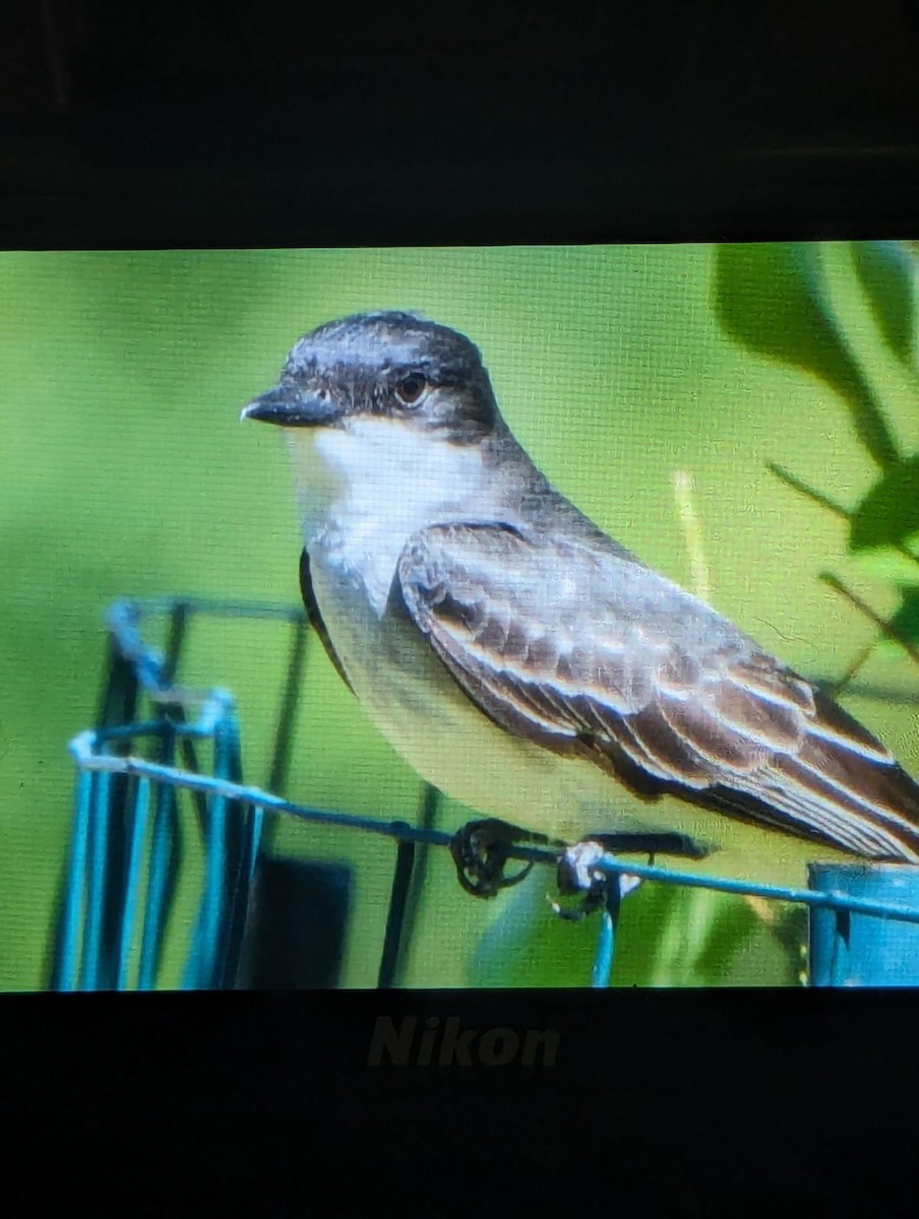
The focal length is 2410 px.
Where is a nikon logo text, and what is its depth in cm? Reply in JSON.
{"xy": [457, 1044], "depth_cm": 19.2}
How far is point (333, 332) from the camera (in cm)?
19.2
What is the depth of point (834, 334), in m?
0.193
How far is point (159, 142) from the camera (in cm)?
19.4
